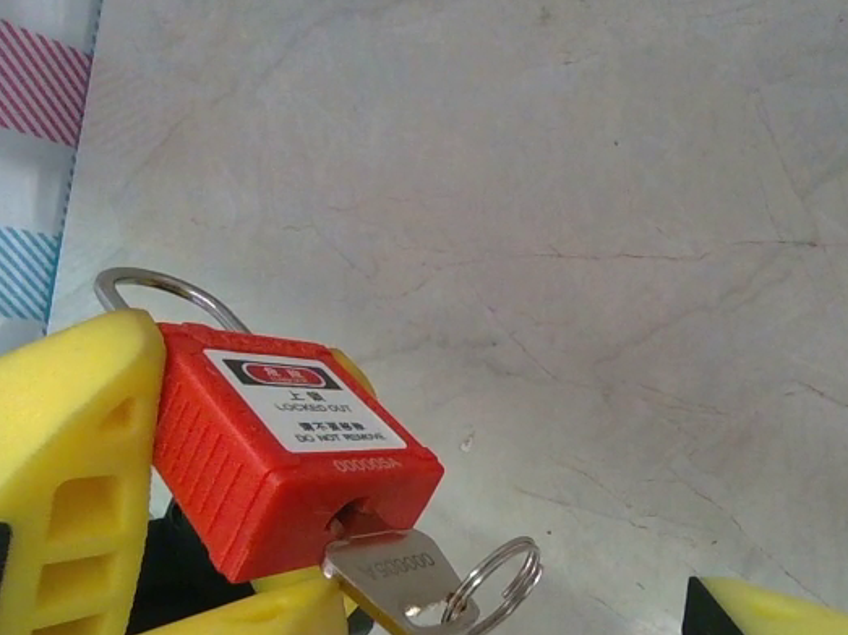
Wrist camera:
- To push the red padlock at (287, 457) off the nearer of the photo's left and right edges, which side of it do I poke, left or right?
(1) right
(2) left
- 1
- If you spun the picture half a turn, which of the red padlock at (287, 457) or the key at (391, 572) would sit higher in the frame?
(1) the red padlock
(2) the key
- 2
- Moving sideways at a steady speed, the red padlock at (287, 457) would exit the picture slowest by heading which way, right or left?
(1) right
(2) left
- 1
